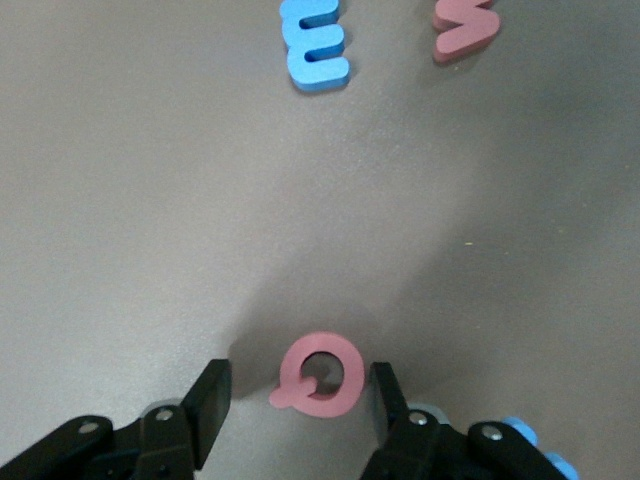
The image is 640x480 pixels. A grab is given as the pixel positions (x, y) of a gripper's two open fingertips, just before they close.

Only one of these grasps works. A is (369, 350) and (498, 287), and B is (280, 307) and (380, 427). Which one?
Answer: B

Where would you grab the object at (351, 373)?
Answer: [[259, 348], [389, 393]]

